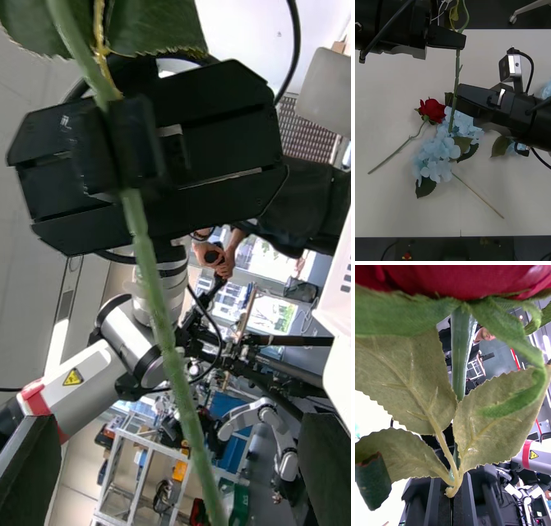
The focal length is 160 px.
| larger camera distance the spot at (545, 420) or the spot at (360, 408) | the spot at (545, 420) |
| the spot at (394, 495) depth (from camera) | 0.487 m |
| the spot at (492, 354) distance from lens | 4.914 m |
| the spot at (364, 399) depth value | 0.516 m |
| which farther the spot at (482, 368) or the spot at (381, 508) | the spot at (482, 368) |
